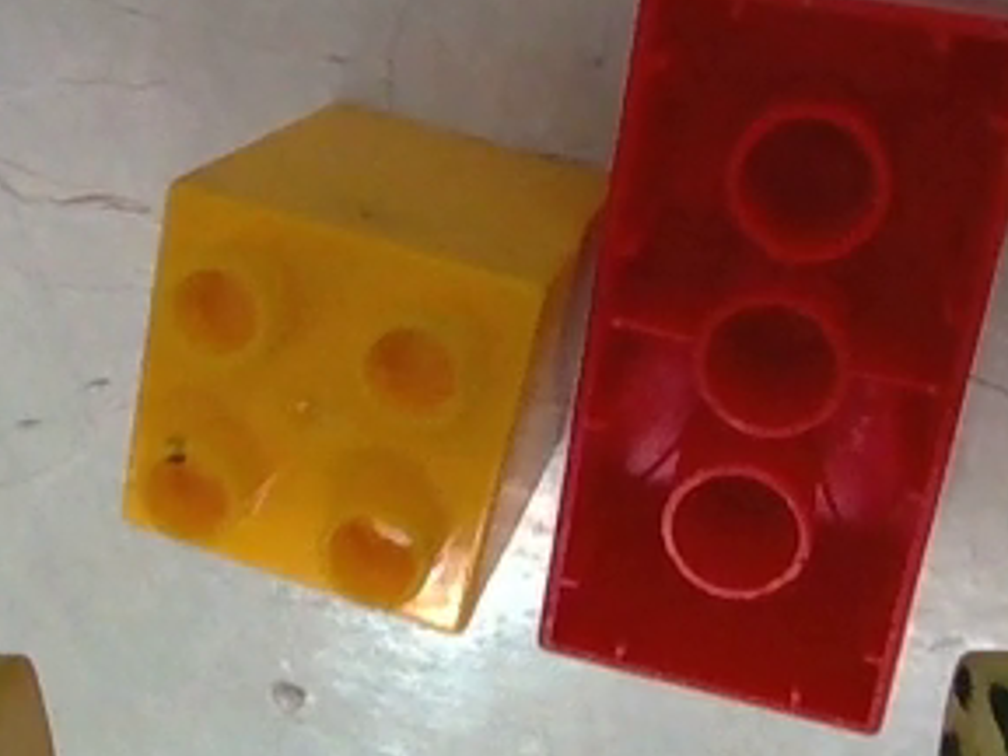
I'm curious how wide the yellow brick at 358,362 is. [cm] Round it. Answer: 3
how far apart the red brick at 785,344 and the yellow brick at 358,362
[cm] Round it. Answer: 4
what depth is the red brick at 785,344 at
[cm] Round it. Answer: 12
